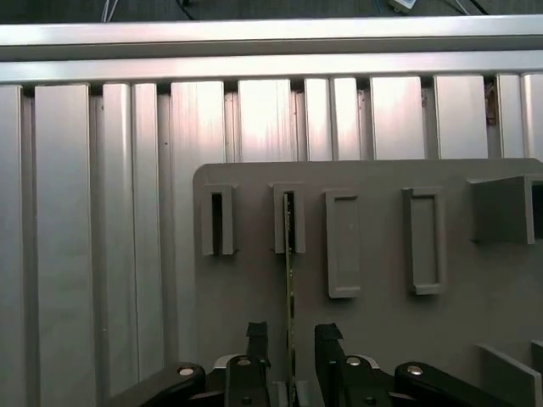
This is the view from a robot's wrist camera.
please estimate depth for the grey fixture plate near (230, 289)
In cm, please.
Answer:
Close to 18.9 centimetres.
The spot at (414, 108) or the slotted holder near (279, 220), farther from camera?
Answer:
the spot at (414, 108)
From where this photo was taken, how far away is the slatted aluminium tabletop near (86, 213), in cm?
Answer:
About 19.5 centimetres from the camera.
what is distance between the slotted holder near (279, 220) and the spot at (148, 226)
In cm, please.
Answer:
~8.0 centimetres
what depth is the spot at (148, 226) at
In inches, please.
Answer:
About 7.7 inches from the camera.
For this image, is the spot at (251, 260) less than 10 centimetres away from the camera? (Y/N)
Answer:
N
